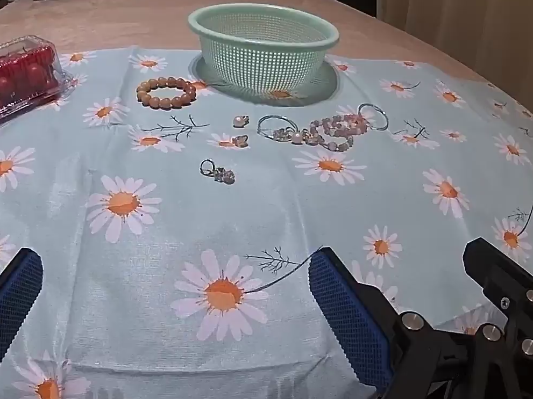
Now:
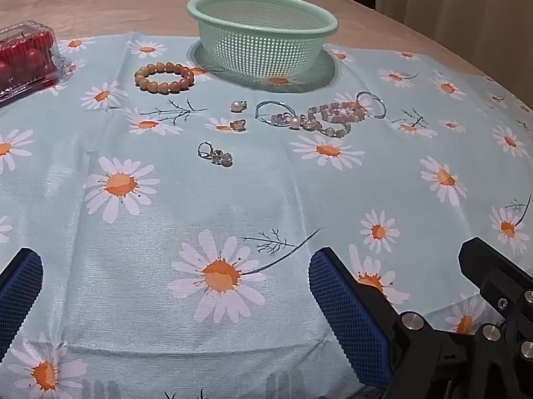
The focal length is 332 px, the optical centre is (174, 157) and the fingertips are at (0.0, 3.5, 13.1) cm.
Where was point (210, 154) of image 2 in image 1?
[212, 171]
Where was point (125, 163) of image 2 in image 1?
[127, 182]
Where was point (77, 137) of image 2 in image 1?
[79, 155]
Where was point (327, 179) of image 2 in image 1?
[330, 195]
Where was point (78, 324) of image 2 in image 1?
[82, 342]
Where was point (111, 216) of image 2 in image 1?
[113, 236]
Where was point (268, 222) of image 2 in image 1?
[270, 240]
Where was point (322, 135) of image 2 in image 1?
[325, 149]
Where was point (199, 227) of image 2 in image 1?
[202, 247]
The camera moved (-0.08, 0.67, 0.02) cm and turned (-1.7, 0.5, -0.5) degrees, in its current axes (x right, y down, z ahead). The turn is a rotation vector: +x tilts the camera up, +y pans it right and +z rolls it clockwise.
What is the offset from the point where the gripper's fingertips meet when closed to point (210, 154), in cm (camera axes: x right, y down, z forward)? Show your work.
Match in image 1: (212, 171)
Lens distortion: small
Without the rotation = (212, 171) rotated by (1.7, -0.5, 0.5) degrees = (209, 161)
Parallax in y = 161 − 154 = 7 px, too small to triangulate
Estimated depth ≈ 27.7 cm
Right of the camera = (x − centre x) × depth ÷ focal length = (210 − 174) × 27.7 ÷ 332 = 3.0 cm
Down from the camera = (y − centre y) × depth ÷ focal length = (154 − 157) × 27.7 ÷ 332 = -0.3 cm
Offset = (right, down, depth) − fingertips = (3.0, -0.3, 27.7) − (0.0, 3.5, 13.1) = (3.0, -3.8, 14.6) cm
Between the fingers? no
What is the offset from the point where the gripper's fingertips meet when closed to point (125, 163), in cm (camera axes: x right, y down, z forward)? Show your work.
Match in image 1: (127, 182)
Lens distortion: small
Without the rotation = (127, 182) rotated by (1.7, -0.5, 0.5) degrees = (124, 172)
Parallax in y = 172 − 163 = 9 px, too small to triangulate
Estimated depth ≈ 26.4 cm
Right of the camera = (x − centre x) × depth ÷ focal length = (125 − 174) × 26.4 ÷ 332 = -3.9 cm
Down from the camera = (y − centre y) × depth ÷ focal length = (163 − 157) × 26.4 ÷ 332 = 0.5 cm
Offset = (right, down, depth) − fingertips = (-3.9, 0.5, 26.4) − (0.0, 3.5, 13.1) = (-3.9, -3.0, 13.3) cm
Between the fingers? no
